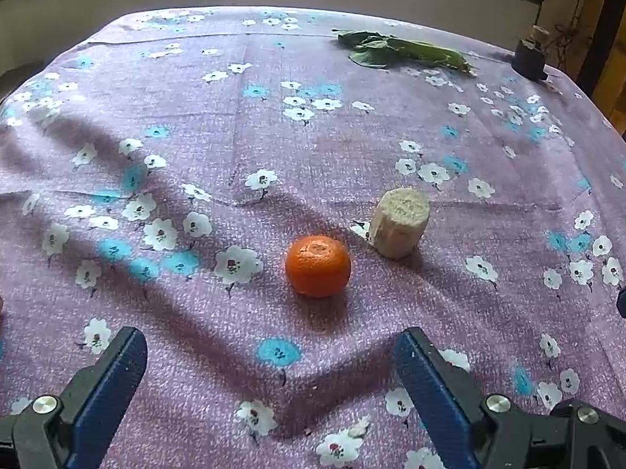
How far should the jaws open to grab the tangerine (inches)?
1.4 inches

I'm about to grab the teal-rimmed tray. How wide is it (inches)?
can't see any teal-rimmed tray

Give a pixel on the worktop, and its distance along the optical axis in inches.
<216, 123>, 11.7 inches

